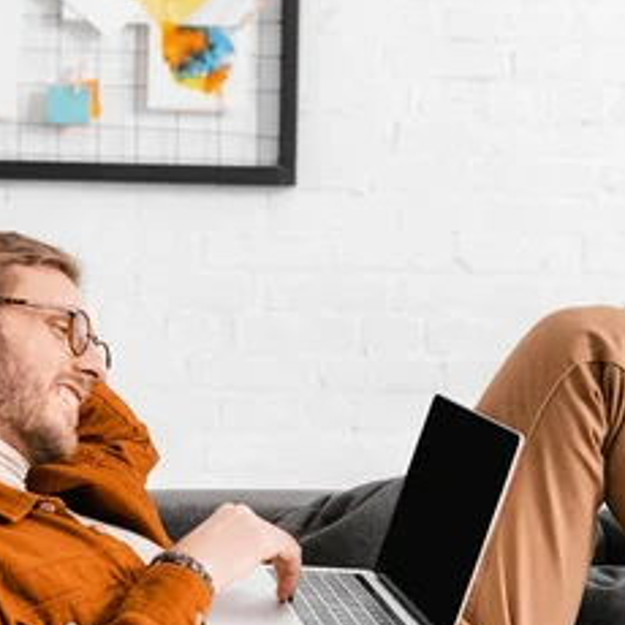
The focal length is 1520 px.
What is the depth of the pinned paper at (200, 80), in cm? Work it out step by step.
Edges: (144, 70), (245, 70)
Physical size: about 19.9 cm
Size in the image = 245 - 144 = 101 px
Distance from the camera = focal length * physical size / size in the image = 1520 * 19.9 / 101 = 299.5 cm
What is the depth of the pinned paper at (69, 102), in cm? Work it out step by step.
Edges: (45, 102), (101, 102)
Physical size: about 11.2 cm
Size in the image = 101 - 45 = 56 px
Distance from the camera = focal length * physical size / size in the image = 1520 * 11.2 / 56 = 304.0 cm
